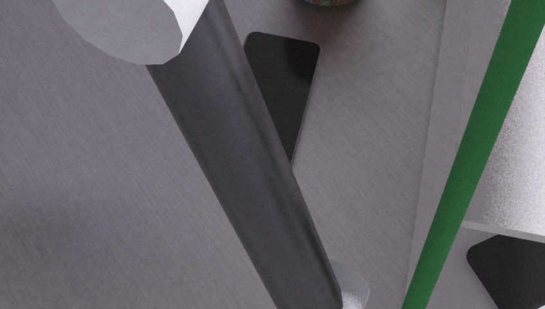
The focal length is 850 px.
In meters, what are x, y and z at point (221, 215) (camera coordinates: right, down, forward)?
(-0.044, 0.053, 0.738)

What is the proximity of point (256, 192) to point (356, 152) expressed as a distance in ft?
1.174

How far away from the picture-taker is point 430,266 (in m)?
0.521

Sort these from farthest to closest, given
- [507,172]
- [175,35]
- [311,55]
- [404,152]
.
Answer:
[311,55]
[404,152]
[507,172]
[175,35]

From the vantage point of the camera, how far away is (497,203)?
0.488 meters

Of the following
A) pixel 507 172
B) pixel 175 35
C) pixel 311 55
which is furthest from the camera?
pixel 311 55

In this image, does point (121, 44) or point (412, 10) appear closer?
point (121, 44)

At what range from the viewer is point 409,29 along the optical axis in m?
0.855

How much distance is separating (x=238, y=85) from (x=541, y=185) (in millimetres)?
214

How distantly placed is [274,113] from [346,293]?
0.269m

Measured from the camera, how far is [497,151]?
1.664 feet

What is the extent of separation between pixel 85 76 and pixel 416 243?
1.154ft

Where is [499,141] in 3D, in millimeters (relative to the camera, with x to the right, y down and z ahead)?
(137, -8, 511)

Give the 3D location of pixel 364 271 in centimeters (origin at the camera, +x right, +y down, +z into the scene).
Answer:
(7.7, 9.8, 71.0)

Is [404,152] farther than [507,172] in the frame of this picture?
Yes

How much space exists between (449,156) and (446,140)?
0.057 feet

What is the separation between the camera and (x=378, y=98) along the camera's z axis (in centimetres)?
80.8

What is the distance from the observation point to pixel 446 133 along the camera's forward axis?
0.777 m

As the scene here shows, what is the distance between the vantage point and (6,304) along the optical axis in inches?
27.19

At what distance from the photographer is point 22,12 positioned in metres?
0.861

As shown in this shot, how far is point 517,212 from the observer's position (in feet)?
1.590

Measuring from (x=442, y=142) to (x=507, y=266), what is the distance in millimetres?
133
